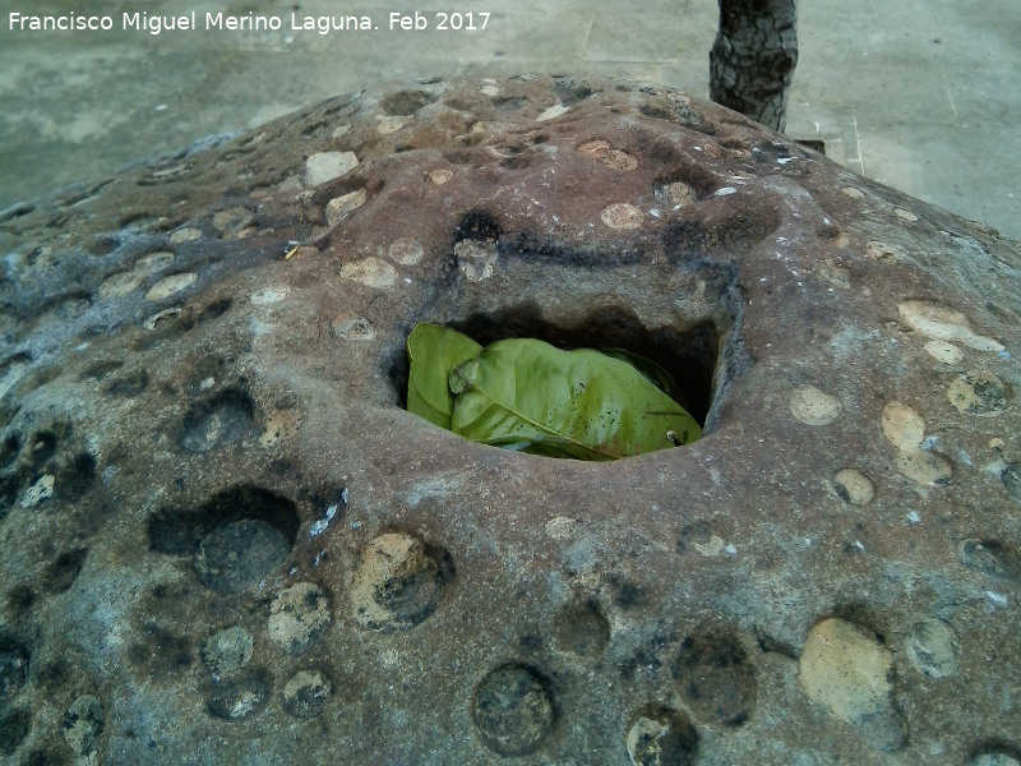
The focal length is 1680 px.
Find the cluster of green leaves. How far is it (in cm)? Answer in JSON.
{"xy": [545, 397], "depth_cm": 90.0}
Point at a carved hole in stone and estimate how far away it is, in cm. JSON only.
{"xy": [599, 335], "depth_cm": 95.3}
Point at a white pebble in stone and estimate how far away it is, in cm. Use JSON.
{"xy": [853, 681], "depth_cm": 73.8}
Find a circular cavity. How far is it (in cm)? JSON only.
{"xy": [396, 584], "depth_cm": 77.6}
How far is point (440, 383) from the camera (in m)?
0.90
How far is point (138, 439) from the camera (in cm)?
84.3
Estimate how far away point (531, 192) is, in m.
0.95
